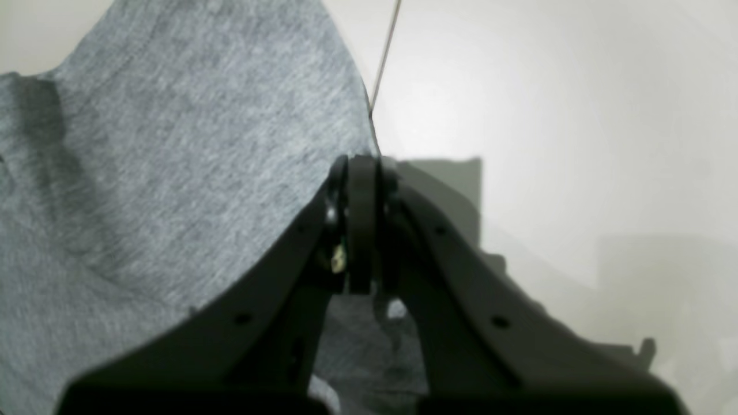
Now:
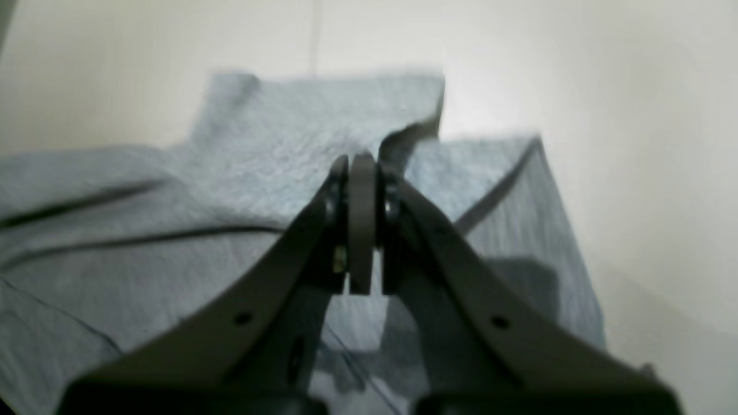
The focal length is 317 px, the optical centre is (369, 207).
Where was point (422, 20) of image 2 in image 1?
[517, 165]
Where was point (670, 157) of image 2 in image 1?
out of view
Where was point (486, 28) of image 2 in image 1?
[609, 211]
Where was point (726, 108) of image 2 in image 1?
out of view
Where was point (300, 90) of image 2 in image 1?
hidden
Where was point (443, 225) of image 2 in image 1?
on the gripper
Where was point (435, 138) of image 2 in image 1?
hidden
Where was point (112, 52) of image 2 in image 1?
out of view
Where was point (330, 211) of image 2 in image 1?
on the gripper
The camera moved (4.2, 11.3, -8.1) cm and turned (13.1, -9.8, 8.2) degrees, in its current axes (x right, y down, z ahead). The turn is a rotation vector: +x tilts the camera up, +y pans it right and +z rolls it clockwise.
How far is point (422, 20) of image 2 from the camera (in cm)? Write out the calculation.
Match in image 1: (517, 165)
Lens distortion: small
Without the rotation = (517, 165) rotated by (-13.1, 9.8, -8.2) degrees = (584, 211)
Shift in y = 211 − 20 = 191 px
Pixels from centre = 211 − 207 = 4 px
Depth = (focal length × move down − pixels from centre × move ahead) ÷ shift = (317 × 11.3 − 4 × (-8.1)) ÷ 191 = (3582.1 − (-32.4)) ÷ 191 = 3614.5 ÷ 191 = 18.9 cm
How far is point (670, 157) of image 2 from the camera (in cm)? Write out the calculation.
Match in image 1: out of view, so can't triangulate
Depth ≈ 15.1 cm
